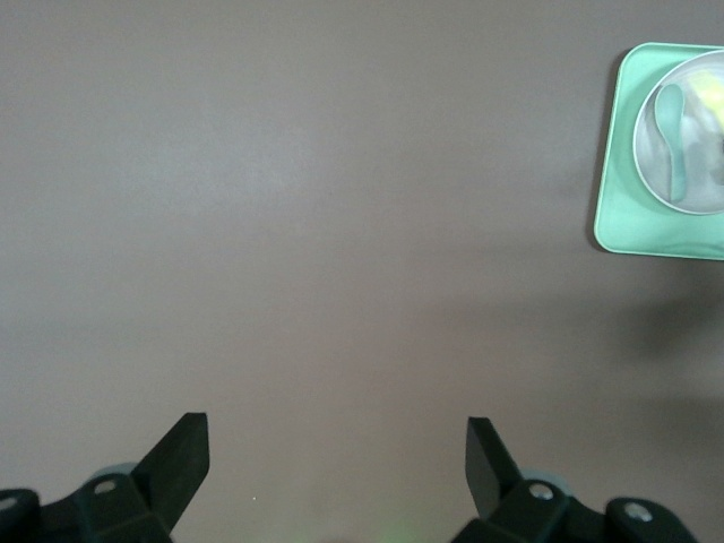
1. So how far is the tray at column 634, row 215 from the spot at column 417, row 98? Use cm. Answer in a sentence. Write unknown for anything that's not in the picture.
The real-world distance between the tray at column 634, row 215 and the spot at column 417, row 98 is approximately 33.3 cm.
